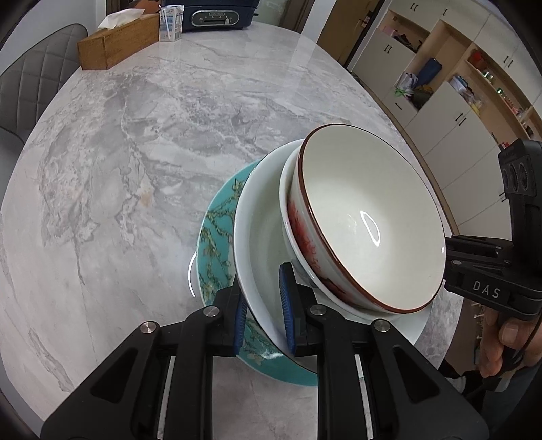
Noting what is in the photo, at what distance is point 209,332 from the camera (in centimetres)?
6.8

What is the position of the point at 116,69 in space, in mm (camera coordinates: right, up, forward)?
(-321, 319, 278)

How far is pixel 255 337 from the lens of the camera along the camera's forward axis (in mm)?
128

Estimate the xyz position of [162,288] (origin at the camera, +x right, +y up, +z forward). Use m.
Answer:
(-0.088, -0.061, 0.158)

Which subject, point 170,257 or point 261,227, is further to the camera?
point 170,257

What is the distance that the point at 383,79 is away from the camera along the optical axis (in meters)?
2.095

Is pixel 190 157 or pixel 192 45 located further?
pixel 192 45

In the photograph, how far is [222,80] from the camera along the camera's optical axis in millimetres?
308

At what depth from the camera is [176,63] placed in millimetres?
315

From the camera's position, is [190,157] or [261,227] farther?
[190,157]

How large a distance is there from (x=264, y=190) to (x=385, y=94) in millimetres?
3136

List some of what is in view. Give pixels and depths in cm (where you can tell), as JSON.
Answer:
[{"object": "teal floral plate", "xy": [216, 230], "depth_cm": 15.1}, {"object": "marble table", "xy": [135, 169], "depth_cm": 19.8}, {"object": "white deep plate", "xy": [260, 230], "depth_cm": 11.0}, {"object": "plain white bowl", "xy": [291, 203]}, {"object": "dark blue appliance", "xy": [220, 15]}, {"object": "grey chair", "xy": [34, 78]}]

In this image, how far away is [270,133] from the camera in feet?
0.875

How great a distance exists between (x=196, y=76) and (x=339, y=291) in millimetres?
390

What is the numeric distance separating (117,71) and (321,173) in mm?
468

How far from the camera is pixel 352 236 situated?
13.0cm

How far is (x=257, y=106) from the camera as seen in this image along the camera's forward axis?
0.290 meters

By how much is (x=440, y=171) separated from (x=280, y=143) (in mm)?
2484
